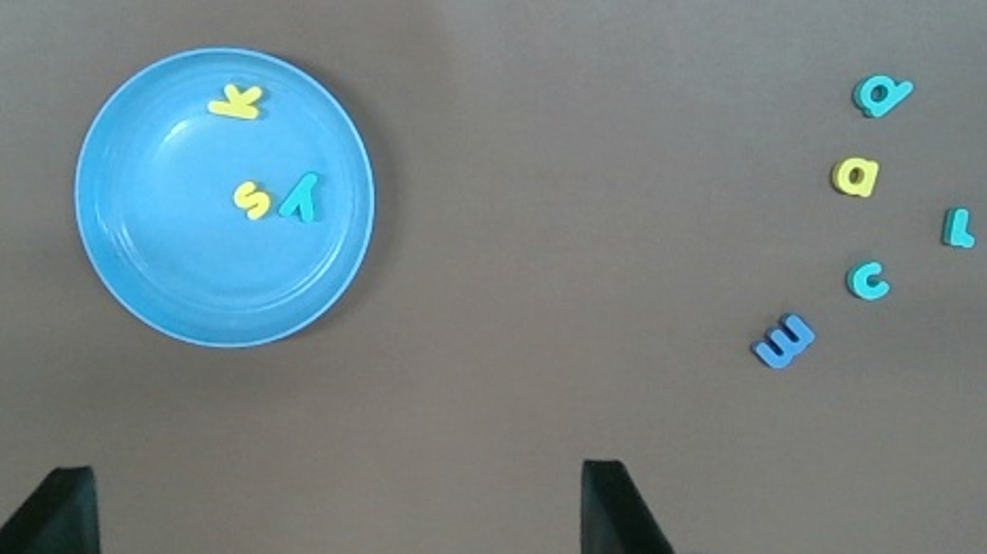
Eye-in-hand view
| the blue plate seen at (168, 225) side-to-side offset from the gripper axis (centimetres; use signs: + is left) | 14.6 |
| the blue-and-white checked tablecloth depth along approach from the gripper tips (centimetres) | not in view |
